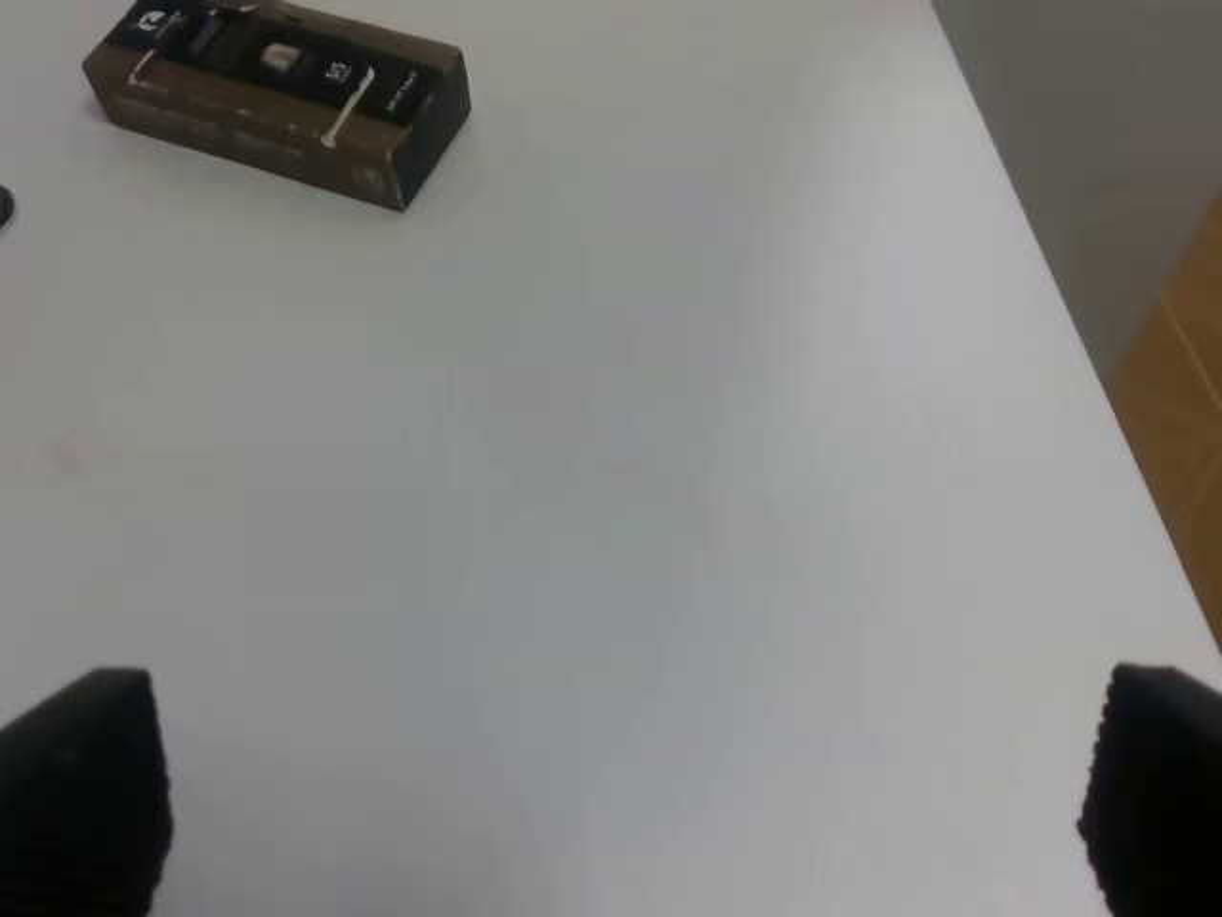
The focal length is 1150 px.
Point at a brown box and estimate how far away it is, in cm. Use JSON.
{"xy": [277, 102], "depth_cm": 47.8}
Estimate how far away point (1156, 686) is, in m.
0.111
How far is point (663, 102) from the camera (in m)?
0.525
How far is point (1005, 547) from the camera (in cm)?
38.3
